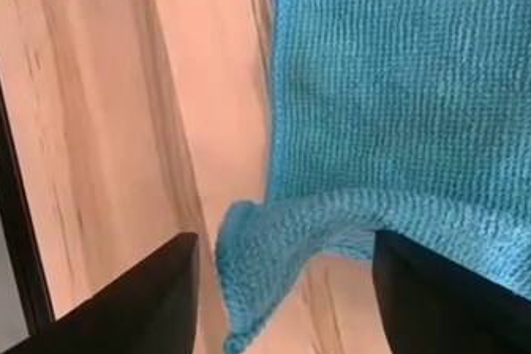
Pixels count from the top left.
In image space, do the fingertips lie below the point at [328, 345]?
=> no
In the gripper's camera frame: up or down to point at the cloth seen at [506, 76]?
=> up
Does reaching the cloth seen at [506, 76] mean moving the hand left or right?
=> right
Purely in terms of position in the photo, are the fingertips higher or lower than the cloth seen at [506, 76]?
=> lower
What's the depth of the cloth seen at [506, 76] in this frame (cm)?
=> around 13.6 centimeters
